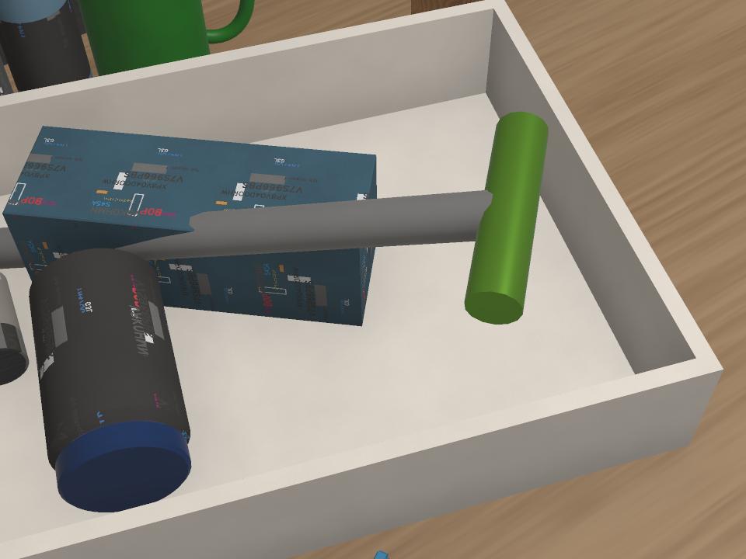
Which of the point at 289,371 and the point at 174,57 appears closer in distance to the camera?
the point at 289,371

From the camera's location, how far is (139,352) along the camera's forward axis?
52.9 centimetres

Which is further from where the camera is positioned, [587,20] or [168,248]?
[587,20]

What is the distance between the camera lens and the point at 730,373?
0.596m

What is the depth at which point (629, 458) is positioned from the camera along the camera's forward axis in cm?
55.9

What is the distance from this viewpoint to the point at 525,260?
486 millimetres

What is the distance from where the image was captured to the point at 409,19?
2.211ft

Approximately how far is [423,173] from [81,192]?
0.726ft

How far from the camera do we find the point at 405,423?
1.888 ft

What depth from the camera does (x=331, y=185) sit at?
0.584 meters

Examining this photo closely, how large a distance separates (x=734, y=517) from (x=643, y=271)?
13.4 cm

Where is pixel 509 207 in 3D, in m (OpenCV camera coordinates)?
(0.064, -0.034, 0.496)

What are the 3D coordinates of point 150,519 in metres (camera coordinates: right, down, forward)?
(-0.098, 0.105, 0.465)

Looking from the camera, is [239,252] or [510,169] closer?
[510,169]

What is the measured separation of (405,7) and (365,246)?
326 millimetres

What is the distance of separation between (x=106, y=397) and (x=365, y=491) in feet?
0.430

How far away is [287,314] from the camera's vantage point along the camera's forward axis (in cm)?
61.4
